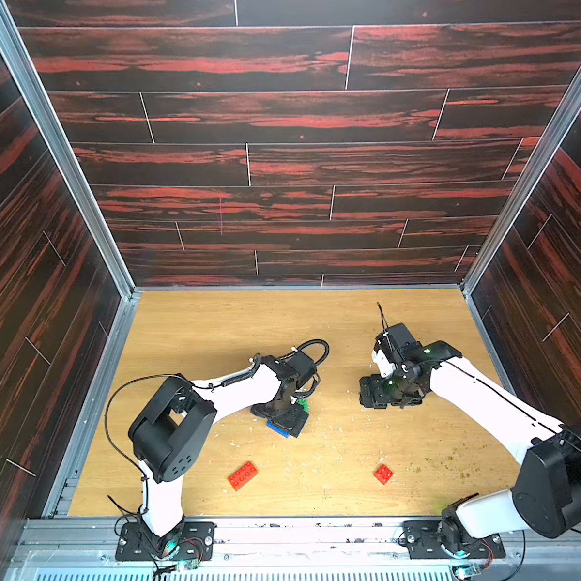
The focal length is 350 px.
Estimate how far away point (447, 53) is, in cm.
72.7
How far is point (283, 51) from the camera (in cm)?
71.9
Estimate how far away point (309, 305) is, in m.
1.187
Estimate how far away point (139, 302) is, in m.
1.200
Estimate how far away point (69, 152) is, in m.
0.890
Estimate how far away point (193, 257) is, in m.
1.152
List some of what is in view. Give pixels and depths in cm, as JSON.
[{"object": "red lego brick", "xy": [245, 474], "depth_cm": 82.9}, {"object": "red small lego brick", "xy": [384, 474], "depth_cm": 82.6}]
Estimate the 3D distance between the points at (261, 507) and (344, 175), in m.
0.838
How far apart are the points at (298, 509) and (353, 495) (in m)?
0.131
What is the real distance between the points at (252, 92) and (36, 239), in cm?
59.0
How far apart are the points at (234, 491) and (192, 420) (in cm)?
42.4
